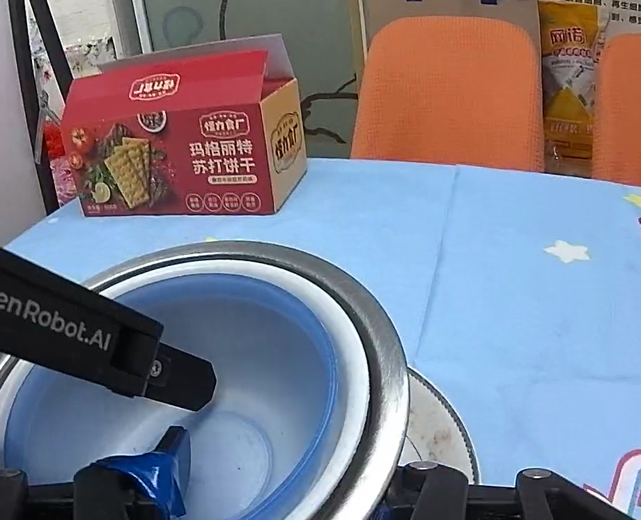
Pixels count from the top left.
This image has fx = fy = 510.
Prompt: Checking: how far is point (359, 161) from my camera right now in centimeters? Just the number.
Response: 60.4

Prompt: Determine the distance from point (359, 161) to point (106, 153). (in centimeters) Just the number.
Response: 28.5

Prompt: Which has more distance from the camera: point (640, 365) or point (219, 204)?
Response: point (219, 204)

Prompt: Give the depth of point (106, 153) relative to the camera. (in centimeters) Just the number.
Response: 49.8

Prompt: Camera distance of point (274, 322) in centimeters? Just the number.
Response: 15.0

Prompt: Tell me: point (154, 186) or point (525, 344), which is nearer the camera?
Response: point (525, 344)

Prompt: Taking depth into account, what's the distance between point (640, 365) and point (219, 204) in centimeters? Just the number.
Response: 39.1

